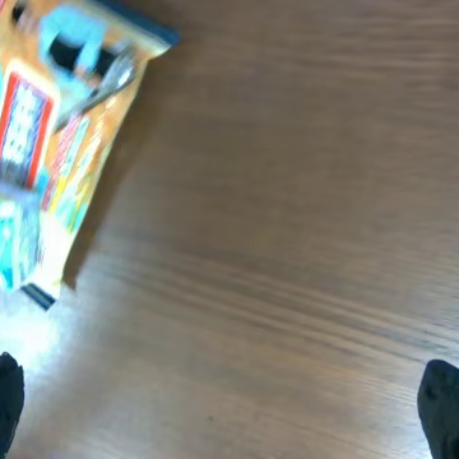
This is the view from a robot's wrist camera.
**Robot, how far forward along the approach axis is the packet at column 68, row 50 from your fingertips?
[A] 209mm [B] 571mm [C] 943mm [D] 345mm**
[A]

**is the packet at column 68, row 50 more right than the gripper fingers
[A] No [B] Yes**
[A]

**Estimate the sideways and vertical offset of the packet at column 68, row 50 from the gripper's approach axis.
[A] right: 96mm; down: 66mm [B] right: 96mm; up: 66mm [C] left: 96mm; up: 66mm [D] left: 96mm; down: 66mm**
[C]

